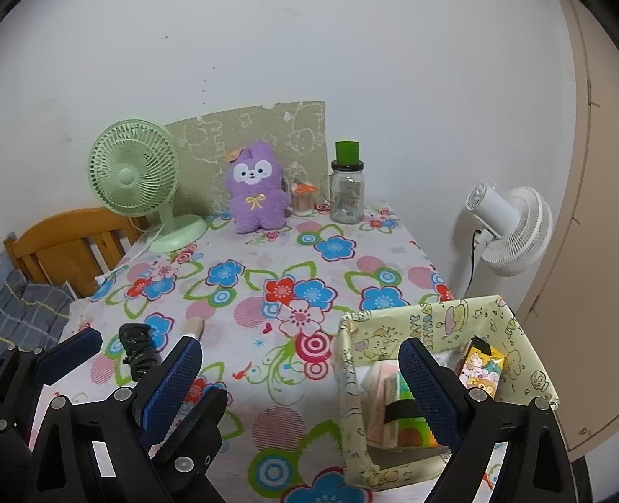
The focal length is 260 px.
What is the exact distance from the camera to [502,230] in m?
0.59

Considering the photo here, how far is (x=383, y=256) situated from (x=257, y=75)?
0.53 metres

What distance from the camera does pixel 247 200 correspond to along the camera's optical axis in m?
0.57

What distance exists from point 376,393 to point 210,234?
0.53m

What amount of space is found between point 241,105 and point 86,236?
0.69 m

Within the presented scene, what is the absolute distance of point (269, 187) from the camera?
579 millimetres

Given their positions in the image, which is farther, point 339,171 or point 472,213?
point 472,213

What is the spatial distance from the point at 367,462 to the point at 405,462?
0.10 m

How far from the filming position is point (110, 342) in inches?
12.64

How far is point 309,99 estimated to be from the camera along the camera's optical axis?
1.881 ft

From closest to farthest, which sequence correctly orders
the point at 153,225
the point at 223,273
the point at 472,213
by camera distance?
the point at 223,273
the point at 472,213
the point at 153,225

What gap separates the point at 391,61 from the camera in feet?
1.70

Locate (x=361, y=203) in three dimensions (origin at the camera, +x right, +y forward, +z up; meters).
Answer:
(0.121, 0.586, 0.112)

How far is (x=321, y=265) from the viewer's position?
47.3cm

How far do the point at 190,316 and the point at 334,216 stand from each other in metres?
0.39

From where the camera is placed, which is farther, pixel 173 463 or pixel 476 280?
pixel 476 280

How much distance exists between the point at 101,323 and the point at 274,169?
1.660 ft

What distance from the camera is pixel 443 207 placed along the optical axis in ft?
2.48

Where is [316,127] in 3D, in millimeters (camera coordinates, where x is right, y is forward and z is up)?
(21, 615, 323)

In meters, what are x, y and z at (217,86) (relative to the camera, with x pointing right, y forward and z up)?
(-0.225, 0.529, 0.423)

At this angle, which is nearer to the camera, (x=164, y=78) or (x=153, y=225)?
(x=164, y=78)

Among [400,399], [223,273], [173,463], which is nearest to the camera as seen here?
[173,463]

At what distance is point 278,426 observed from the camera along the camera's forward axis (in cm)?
23.1
